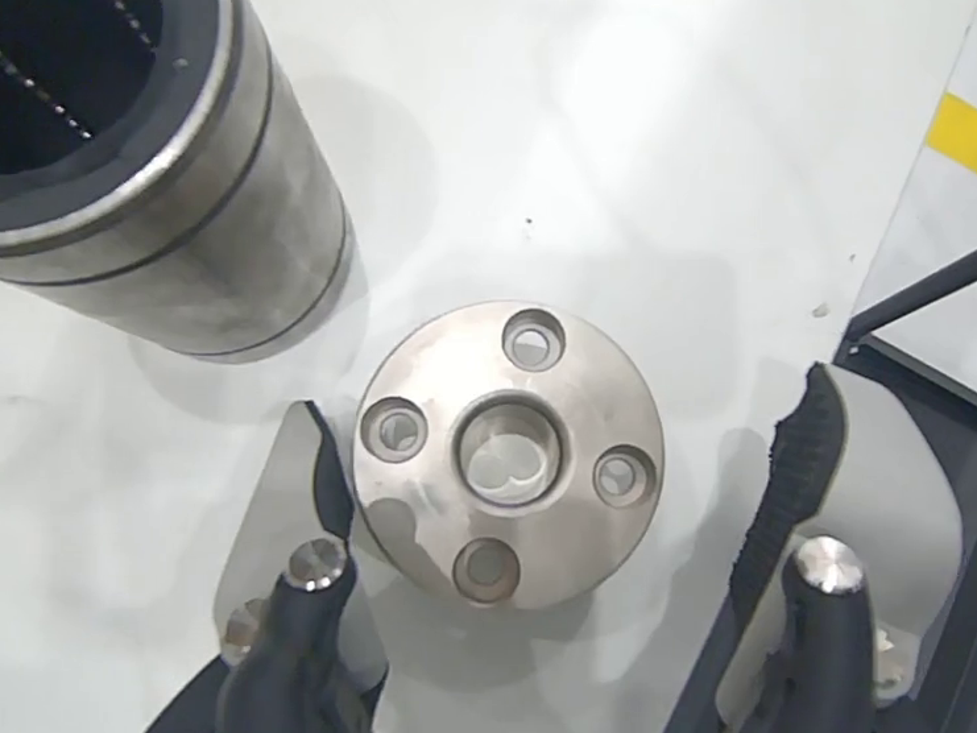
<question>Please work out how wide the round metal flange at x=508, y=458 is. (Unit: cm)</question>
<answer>5.4 cm</answer>
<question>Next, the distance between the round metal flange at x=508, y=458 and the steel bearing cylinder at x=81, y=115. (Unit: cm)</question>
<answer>9.1 cm</answer>
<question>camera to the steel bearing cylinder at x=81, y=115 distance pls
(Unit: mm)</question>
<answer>101 mm</answer>
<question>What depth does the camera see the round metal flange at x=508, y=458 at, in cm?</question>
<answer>11.3 cm</answer>
